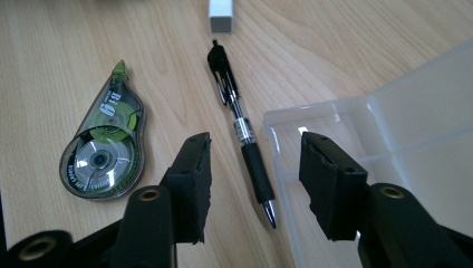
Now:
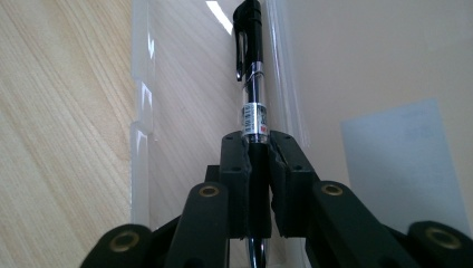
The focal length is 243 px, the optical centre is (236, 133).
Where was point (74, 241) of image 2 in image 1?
out of view
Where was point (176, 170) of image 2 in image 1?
out of view
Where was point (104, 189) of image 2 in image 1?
out of view
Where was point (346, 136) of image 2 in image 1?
out of view
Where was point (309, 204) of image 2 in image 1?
on the gripper
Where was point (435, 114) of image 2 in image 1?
out of view
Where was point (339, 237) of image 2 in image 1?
on the gripper
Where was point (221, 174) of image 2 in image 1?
on the gripper
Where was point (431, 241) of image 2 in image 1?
on the gripper
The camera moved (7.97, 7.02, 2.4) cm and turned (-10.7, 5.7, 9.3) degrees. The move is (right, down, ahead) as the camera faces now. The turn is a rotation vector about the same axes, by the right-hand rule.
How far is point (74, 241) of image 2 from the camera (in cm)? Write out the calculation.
Match in image 1: out of view, so can't triangulate
Estimated depth ~ 11.6 cm
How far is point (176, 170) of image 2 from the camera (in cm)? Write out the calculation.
Match in image 1: out of view, so can't triangulate
Estimated depth ~ 12.6 cm
